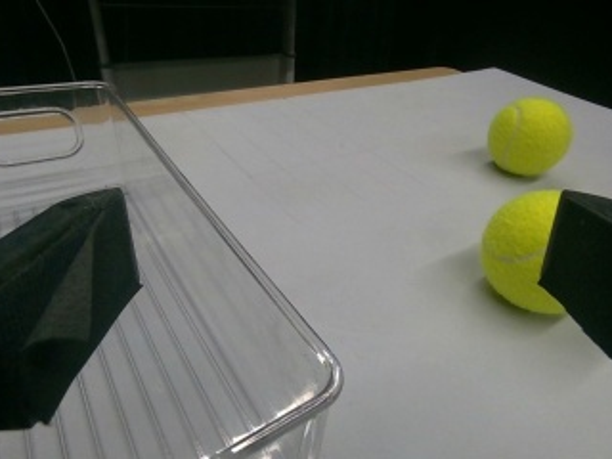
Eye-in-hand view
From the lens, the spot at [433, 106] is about 49.3 cm away.
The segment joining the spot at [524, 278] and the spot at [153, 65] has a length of 160.8 cm.
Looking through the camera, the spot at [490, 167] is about 37.0 cm away.
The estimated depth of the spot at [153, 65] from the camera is 153.1 cm.
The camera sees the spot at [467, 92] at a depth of 54.6 cm.
